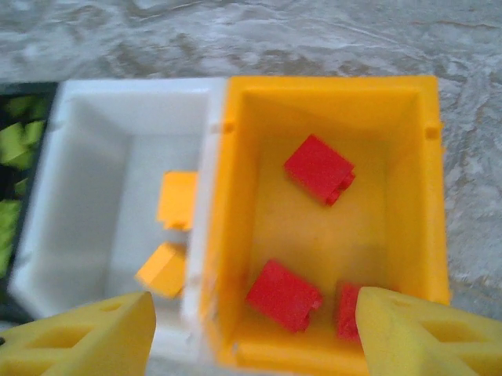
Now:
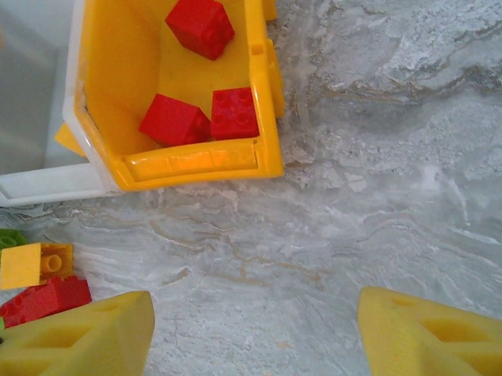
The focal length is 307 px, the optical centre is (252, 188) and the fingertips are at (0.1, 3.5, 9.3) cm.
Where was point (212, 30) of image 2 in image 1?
[337, 192]
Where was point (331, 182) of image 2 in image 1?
out of view
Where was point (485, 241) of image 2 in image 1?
out of view
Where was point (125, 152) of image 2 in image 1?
[232, 332]
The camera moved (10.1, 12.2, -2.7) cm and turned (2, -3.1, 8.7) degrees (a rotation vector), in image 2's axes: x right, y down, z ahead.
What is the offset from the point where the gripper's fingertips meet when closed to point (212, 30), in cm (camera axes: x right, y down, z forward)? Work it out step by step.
Match in image 1: (337, 192)
Lens distortion: small
Without the rotation = (337, 192) rotated by (-2, 3.1, -8.7) degrees = (356, 188)
Shift in y = 188 - 30 = 158 px
Pixels from centre = 188 - 188 = 0 px
Depth = (focal length × move down - pixels from centre × move ahead) / shift = (307 × 12.2 - 0 × (-2.7)) / 158 = (3745.4 - 0) / 158 = 3745.4 / 158 = 23.7 cm
Right of the camera = (x - centre x) × depth / focal length = (212 - 252) × 23.7 / 307 = -3.1 cm
Down from the camera = (y - centre y) × depth / focal length = (30 - 188) × 23.7 / 307 = -12.2 cm
From the fingertips = (right, down, depth) - fingertips = (-3.1, -12.2, 23.7) - (0.1, 3.5, 9.3) = (-3.2, -15.7, 14.4) cm
Is that point where the fingertips would close? no
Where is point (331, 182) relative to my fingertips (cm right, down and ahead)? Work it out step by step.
Match in image 1: out of view, so can't triangulate
Depth by eye ≈ 21.6 cm
Right of the camera = (x - centre x) × depth / focal length = (331 - 252) × 21.6 / 307 = 5.6 cm
Down from the camera = (y - centre y) × depth / focal length = (182 - 188) × 21.6 / 307 = -0.4 cm
From the fingertips = (right, down, depth) - fingertips = (5.6, -0.4, 21.6) - (0.1, 3.5, 9.3) = (5.5, -3.9, 12.3) cm
Is that point where the fingertips would close? no
